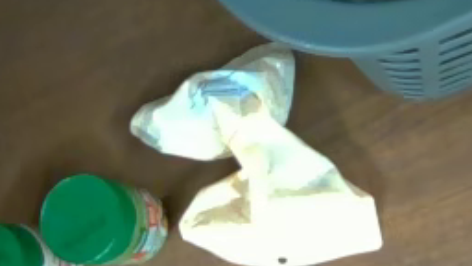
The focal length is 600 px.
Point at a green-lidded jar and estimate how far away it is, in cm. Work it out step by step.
Pixel: (104, 224)
Endpoints: (41, 209), (165, 237)
Size in pixels = sqrt((165 - 41)^2 + (237 - 209)^2) = 127 px
True size ≈ 9.6 cm
Distance = focal length * true size / size in pixels = 600 * 9.6 / 127 = 45.4 cm
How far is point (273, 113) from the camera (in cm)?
46.1
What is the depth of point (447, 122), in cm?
47.1
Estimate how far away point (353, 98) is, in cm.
48.9
